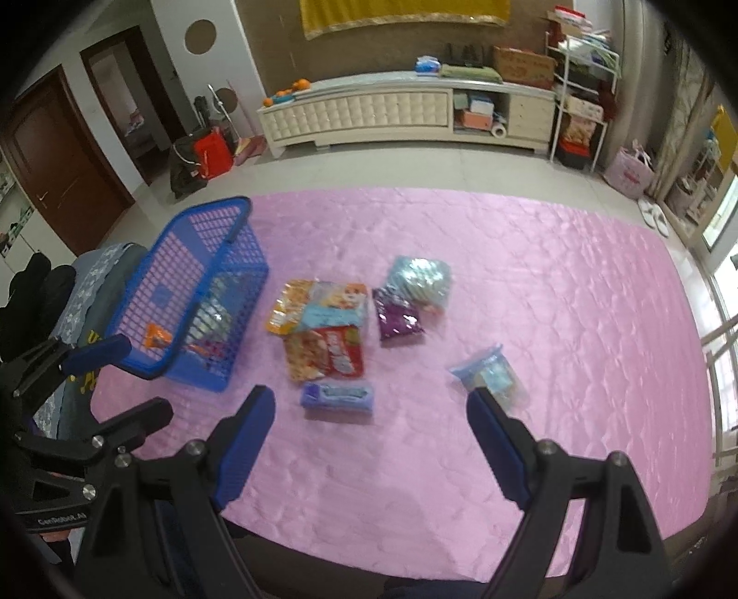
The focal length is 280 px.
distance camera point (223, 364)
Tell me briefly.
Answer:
Point (223, 364) lies at roughly 32 cm from the camera.
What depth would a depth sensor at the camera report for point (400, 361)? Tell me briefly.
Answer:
The distance between the lens and point (400, 361) is 32 cm.
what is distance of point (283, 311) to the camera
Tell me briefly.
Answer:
Point (283, 311) has a depth from the camera of 37 cm.
